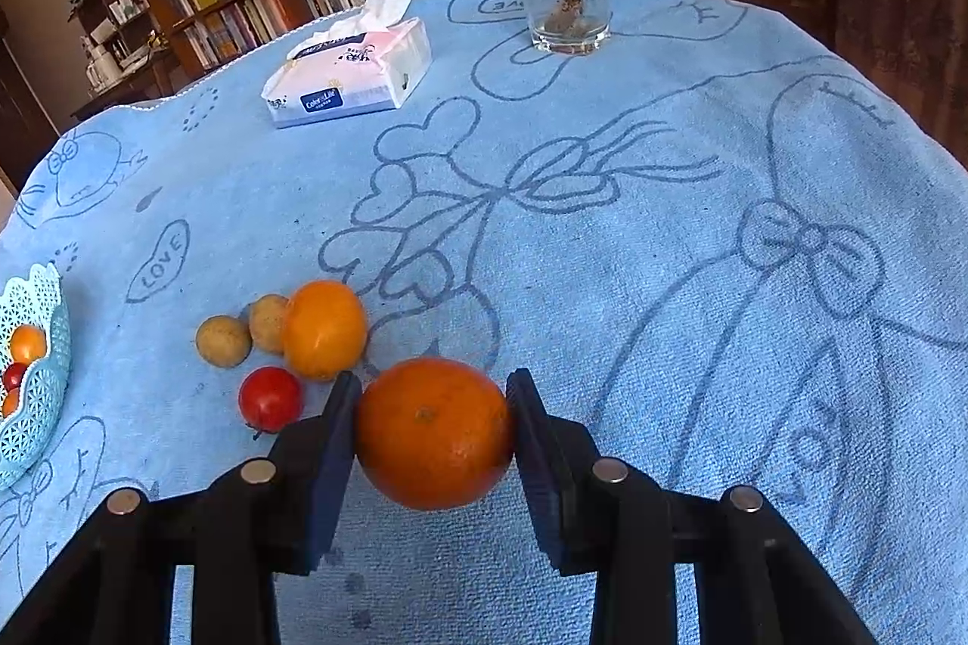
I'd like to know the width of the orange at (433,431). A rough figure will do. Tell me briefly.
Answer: 4 centimeters, roughly.
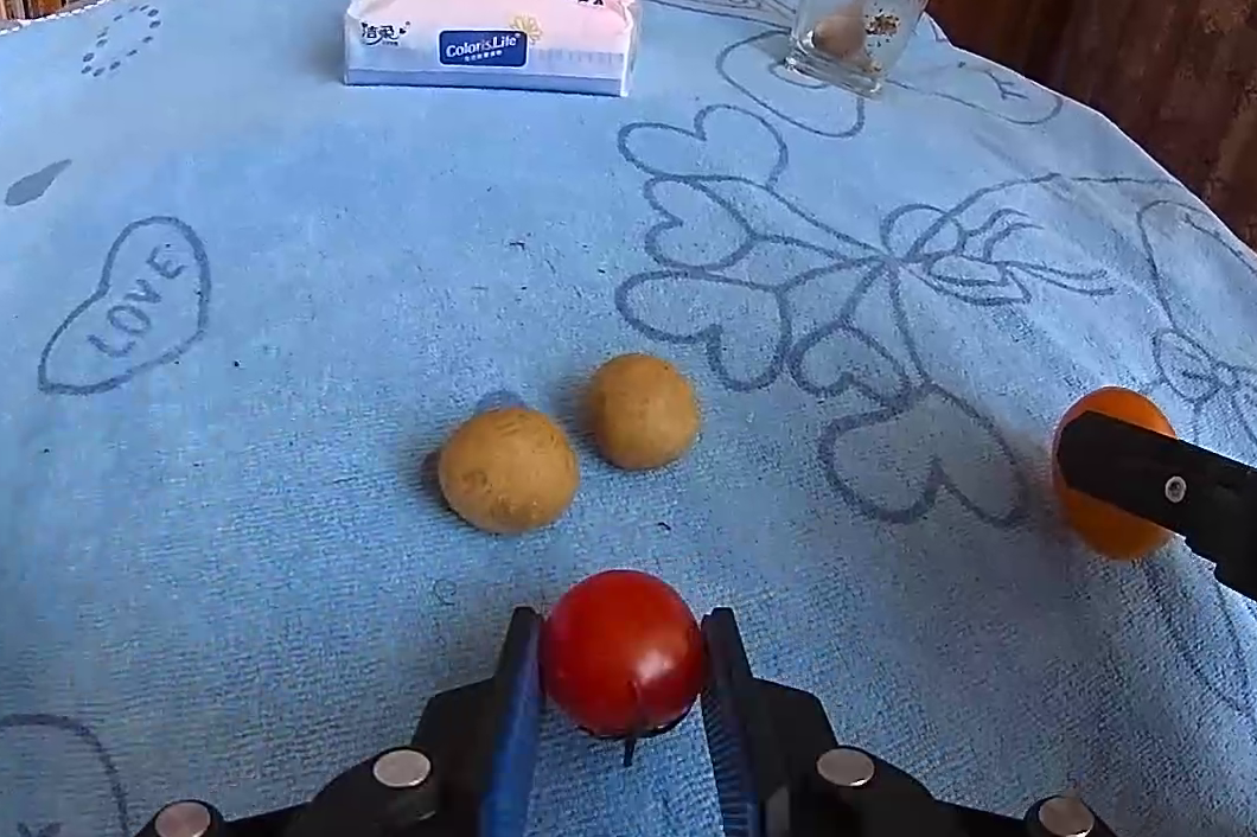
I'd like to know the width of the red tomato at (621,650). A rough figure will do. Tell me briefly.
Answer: 3 centimeters, roughly.
